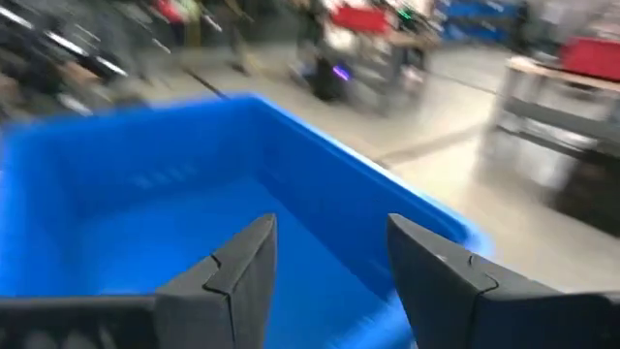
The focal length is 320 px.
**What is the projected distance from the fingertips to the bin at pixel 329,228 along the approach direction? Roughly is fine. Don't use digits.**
Thirty-nine centimetres.

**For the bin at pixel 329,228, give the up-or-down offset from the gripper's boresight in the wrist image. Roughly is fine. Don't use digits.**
Down by twenty-three centimetres.

